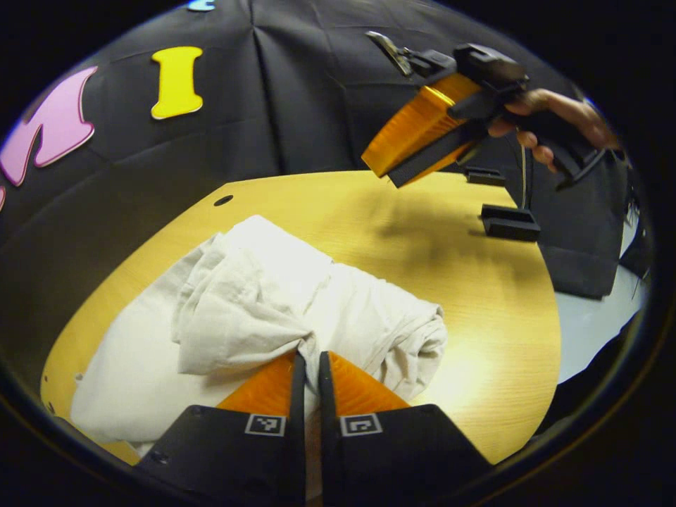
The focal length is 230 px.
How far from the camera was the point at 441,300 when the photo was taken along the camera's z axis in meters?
0.192

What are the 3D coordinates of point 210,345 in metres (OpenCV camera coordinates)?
(-0.065, 0.055, 0.095)

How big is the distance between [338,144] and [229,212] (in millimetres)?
489

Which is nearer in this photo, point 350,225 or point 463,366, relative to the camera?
point 463,366

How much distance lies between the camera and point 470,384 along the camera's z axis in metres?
0.120

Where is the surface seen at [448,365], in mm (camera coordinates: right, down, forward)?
(89, 96, 139)

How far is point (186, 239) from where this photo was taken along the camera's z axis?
370 mm

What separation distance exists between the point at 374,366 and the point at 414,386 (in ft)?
0.110

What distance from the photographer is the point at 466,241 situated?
250mm

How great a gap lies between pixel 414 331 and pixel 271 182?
1.766ft

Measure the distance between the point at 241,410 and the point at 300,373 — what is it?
1.55 inches

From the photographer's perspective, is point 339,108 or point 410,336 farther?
point 339,108

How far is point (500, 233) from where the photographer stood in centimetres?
24.0

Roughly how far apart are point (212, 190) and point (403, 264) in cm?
59.8

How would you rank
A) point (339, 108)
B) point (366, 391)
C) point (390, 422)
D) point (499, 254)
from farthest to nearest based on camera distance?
1. point (339, 108)
2. point (499, 254)
3. point (366, 391)
4. point (390, 422)

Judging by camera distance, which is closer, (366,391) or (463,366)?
(366,391)

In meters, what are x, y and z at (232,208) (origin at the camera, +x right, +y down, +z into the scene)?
(-0.226, -0.112, 0.441)

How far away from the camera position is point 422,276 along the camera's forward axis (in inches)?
8.66

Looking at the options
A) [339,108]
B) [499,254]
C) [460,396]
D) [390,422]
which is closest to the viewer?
[390,422]

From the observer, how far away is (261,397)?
0.235 ft

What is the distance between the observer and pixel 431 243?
25.7 centimetres

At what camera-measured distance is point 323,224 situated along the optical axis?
1.081 feet

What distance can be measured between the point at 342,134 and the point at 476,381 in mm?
805
